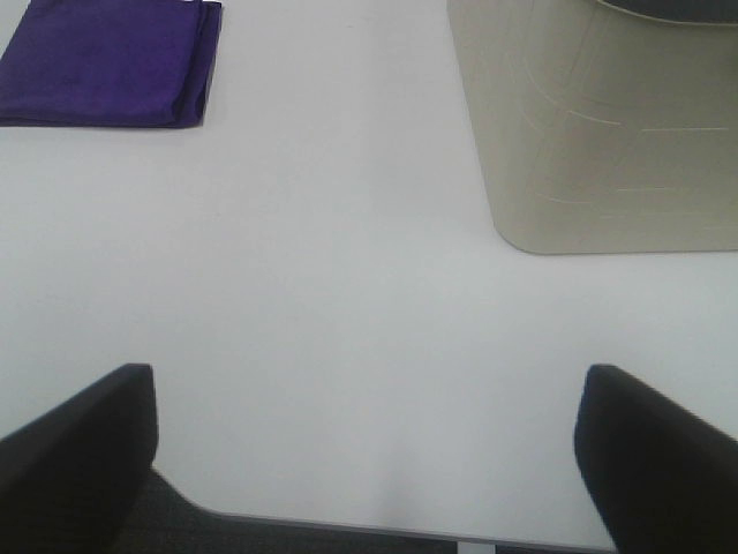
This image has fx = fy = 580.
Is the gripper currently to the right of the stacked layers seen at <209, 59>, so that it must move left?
yes

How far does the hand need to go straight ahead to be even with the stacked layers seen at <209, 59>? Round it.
17 in

